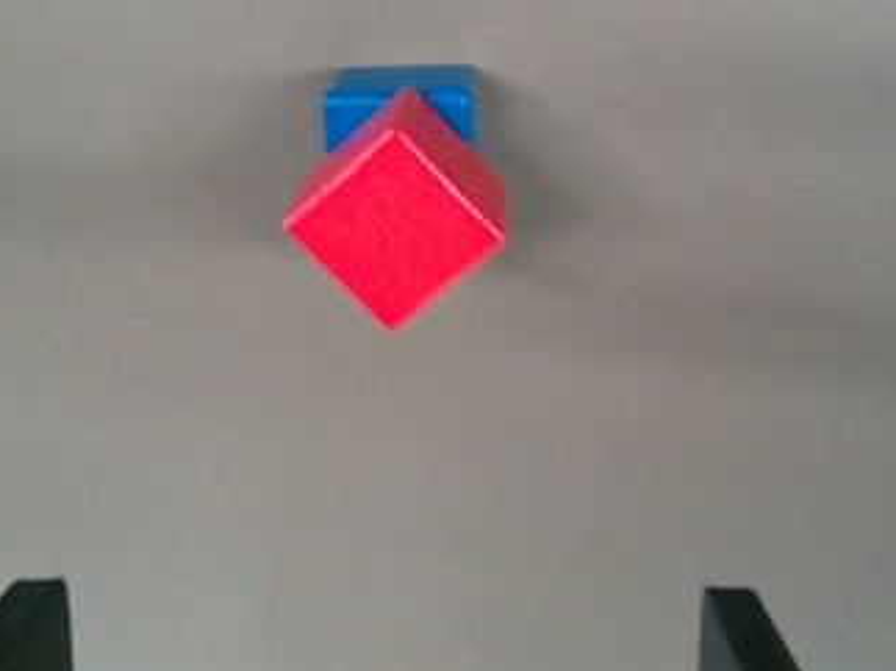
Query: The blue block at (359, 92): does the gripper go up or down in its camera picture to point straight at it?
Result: Camera frame says up.
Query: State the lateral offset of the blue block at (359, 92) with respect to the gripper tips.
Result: 24 mm to the left.
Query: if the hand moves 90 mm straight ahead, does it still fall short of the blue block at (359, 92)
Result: yes
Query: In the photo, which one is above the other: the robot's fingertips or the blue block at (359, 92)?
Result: In the photo, the blue block at (359, 92) is above the robot's fingertips.
